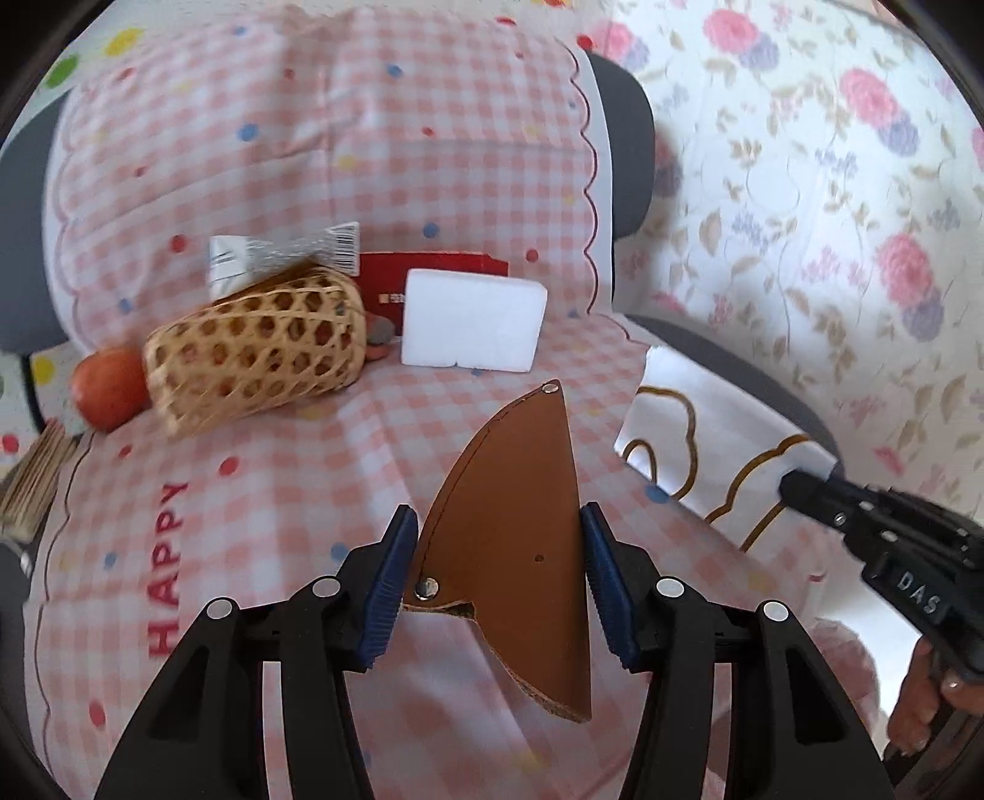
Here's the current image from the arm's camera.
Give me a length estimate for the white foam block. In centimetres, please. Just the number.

9.9

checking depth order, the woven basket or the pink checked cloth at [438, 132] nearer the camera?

woven basket

